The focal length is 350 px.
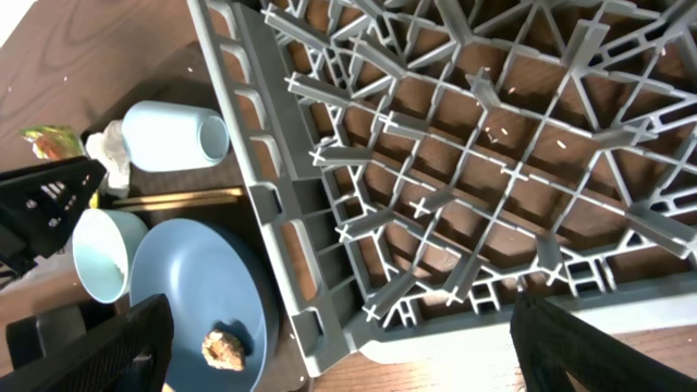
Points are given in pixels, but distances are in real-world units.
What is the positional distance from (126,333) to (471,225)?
25.1 cm

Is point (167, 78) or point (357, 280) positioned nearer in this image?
point (357, 280)

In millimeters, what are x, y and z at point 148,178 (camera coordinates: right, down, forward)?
(-254, -20, 453)

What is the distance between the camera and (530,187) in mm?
256

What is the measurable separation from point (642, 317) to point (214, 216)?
385 millimetres

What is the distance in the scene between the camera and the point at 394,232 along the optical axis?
0.307 metres

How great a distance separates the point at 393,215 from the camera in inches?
11.58

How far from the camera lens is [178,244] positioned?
40.7 centimetres

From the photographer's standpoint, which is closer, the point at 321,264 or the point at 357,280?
the point at 321,264

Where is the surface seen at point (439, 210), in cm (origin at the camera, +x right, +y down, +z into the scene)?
(7.2, 1.3, 27.2)

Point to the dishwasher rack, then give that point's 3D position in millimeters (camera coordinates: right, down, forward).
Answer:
[468, 163], at (96, -23, 274)

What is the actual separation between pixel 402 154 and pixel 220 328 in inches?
11.57

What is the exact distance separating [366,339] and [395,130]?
0.172 m

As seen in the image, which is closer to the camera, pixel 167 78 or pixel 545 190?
pixel 545 190

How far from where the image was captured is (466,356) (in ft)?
0.949

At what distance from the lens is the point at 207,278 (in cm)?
41.3

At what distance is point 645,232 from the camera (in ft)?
0.641

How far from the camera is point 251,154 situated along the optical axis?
253 mm
